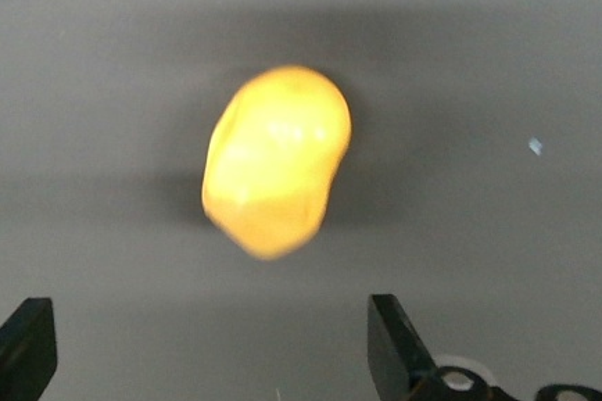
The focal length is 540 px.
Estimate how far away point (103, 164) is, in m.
0.283
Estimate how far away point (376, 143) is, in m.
0.277
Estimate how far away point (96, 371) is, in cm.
32.9
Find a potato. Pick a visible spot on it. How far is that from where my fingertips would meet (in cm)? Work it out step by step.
Where the fingertips would meet: pixel (213, 331), depth: about 16.4 cm
Potato: pixel (278, 158), depth: about 23.5 cm
Forward = object depth - fingertip depth = 23.5 - 16.4 = 7.1 cm
Right of the fingertips: about 2.4 cm
Down from the fingertips: about -4.9 cm
Straight-line distance = sqrt(forward^2 + right^2 + down^2) = sqrt(7.1^2 + 2.4^2 + (-4.9)^2) = 9.0 cm
